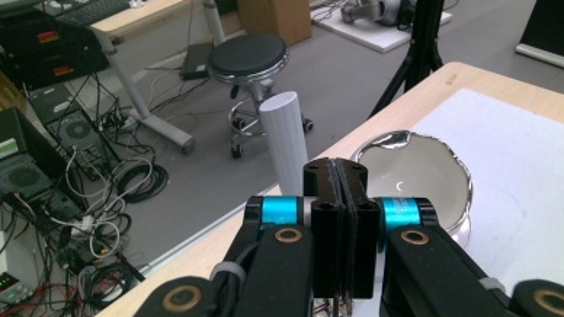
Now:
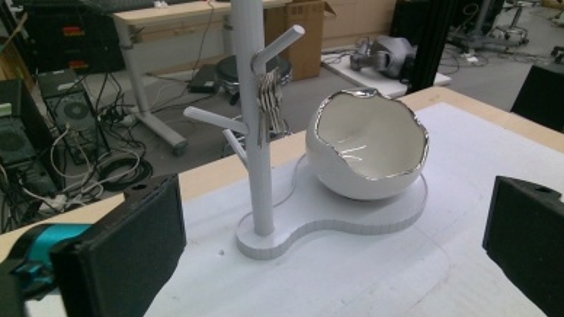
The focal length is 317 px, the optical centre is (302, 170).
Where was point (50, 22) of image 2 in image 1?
[22, 31]
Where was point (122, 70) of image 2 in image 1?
[108, 68]
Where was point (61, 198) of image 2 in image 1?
[88, 220]
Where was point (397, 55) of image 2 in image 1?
[392, 0]
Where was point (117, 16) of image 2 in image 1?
[95, 29]
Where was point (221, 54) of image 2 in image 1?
[207, 35]
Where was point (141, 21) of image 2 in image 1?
[122, 29]
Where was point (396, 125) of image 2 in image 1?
[432, 162]
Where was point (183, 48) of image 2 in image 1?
[168, 39]
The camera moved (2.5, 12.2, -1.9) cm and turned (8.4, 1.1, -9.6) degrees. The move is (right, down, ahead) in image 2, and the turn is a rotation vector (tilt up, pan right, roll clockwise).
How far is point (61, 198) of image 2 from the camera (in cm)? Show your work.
Match in image 1: (88, 220)
Lens distortion: small
With the camera's turn undone = (88, 220) rotated by (-8.4, -1.1, 9.6) degrees = (64, 231)
Disparity in y = 231 - 198 = 33 px
Pixels from centre = 231 - 170 = 61 px
Depth = (focal length * move down - pixels from centre * move ahead) / disparity = (317 * 12.2 - 61 * (-1.9)) / 33 = (3867.4 - (-115.9)) / 33 = 3983.3 / 33 = 120.7 cm
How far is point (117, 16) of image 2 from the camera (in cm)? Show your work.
Match in image 1: (95, 29)
Lens distortion: small
With the camera's turn undone = (95, 29) rotated by (-8.4, -1.1, 9.6) degrees = (120, 49)
Disparity in y = 49 - 16 = 33 px
Pixels from centre = 49 - 170 = -121 px
Depth = (focal length * move down - pixels from centre * move ahead) / disparity = (317 * 12.2 - (-121) * (-1.9)) / 33 = (3867.4 - 229.9) / 33 = 3637.5 / 33 = 110.2 cm
